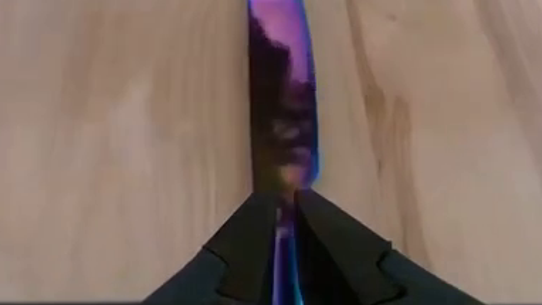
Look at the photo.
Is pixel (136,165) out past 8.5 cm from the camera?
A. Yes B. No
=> A
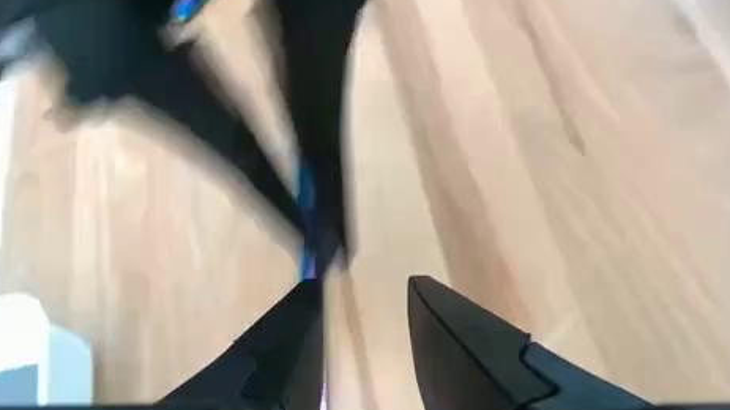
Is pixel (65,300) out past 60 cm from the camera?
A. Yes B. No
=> B
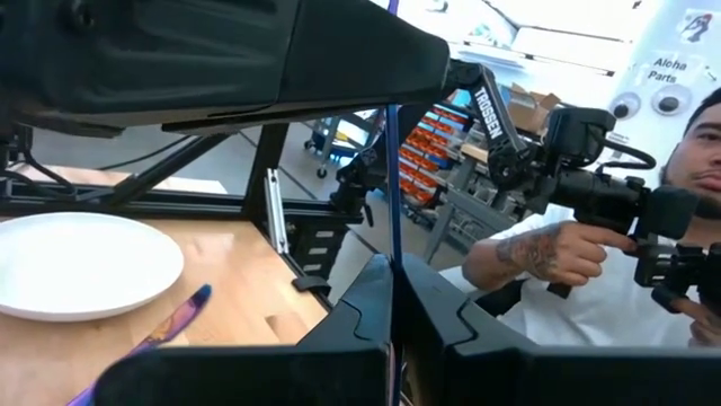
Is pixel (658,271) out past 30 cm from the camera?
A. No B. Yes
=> B
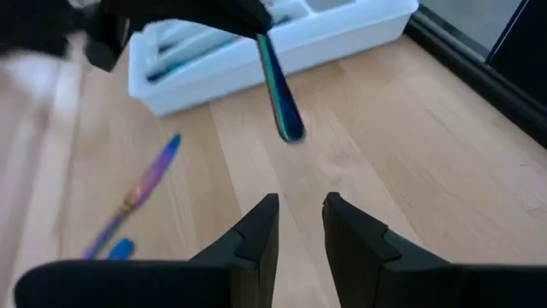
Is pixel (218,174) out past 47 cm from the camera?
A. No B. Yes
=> A
